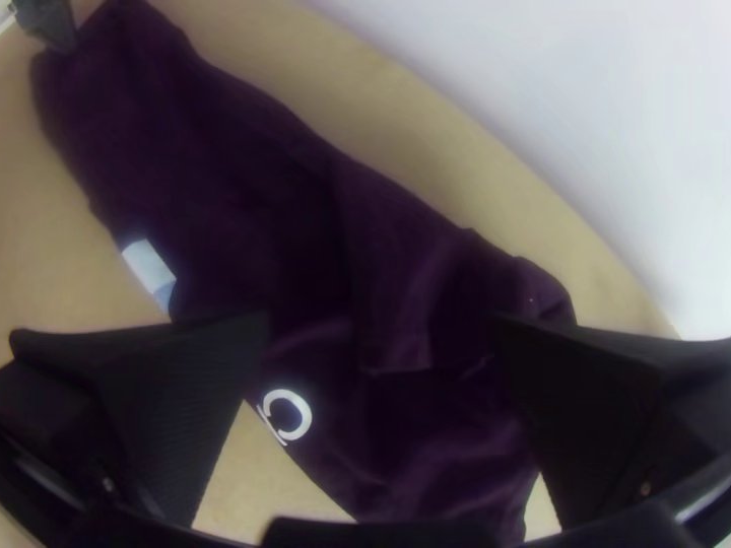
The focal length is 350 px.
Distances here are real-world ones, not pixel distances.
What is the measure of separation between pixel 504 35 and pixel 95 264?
0.44 meters

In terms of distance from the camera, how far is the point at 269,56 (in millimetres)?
266

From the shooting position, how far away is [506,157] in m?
0.28

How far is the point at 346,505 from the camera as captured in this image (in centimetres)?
15.8

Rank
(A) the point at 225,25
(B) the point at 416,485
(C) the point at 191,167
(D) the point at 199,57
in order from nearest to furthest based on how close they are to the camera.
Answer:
1. (B) the point at 416,485
2. (C) the point at 191,167
3. (D) the point at 199,57
4. (A) the point at 225,25

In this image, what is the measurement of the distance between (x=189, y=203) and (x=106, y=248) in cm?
7.9

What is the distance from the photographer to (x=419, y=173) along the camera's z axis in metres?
0.26

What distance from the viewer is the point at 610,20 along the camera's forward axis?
195 mm

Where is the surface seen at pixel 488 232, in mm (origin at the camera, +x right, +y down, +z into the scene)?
(95, -30, 256)

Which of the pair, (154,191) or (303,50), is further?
(303,50)

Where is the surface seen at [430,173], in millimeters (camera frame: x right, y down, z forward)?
(51, -78, 261)

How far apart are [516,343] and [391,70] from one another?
28.8 centimetres

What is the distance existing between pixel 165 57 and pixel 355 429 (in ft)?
1.06

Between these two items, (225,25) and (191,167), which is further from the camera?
(225,25)

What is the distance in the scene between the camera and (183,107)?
218 mm

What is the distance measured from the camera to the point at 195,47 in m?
0.26

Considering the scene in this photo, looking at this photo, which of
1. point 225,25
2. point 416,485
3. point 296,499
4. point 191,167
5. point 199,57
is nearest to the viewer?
point 416,485

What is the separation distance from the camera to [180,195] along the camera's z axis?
0.20 metres

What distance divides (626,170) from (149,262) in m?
0.47

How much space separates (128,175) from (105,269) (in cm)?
6.9

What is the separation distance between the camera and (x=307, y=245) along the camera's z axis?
20.3 centimetres

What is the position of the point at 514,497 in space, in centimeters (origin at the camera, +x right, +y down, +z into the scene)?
(7.7, 12.5, 14.8)
